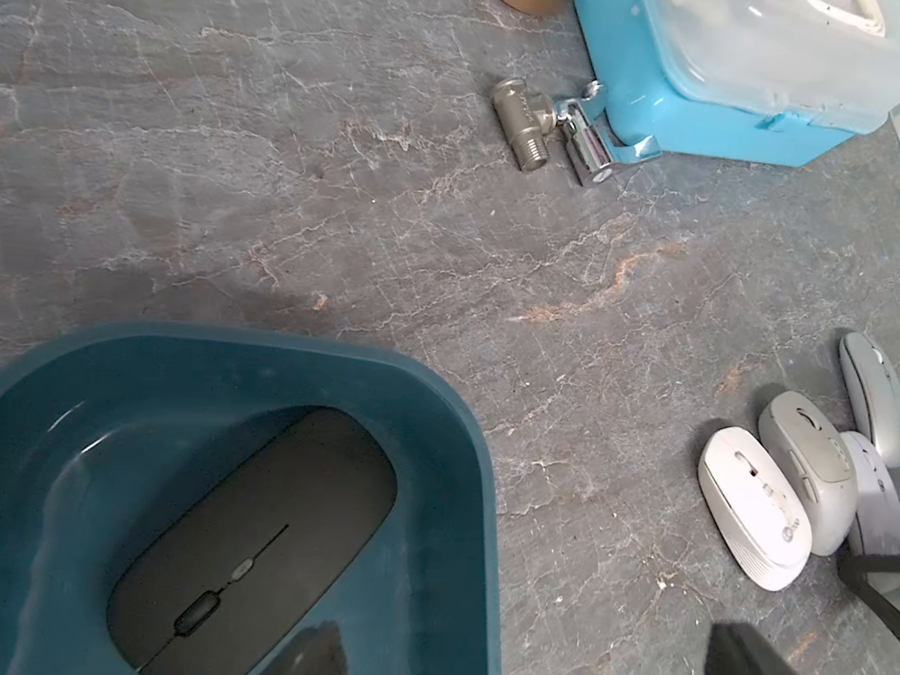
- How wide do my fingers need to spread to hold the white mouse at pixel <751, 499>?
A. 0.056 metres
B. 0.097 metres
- A
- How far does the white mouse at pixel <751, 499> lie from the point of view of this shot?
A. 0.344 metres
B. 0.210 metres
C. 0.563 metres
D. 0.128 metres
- A
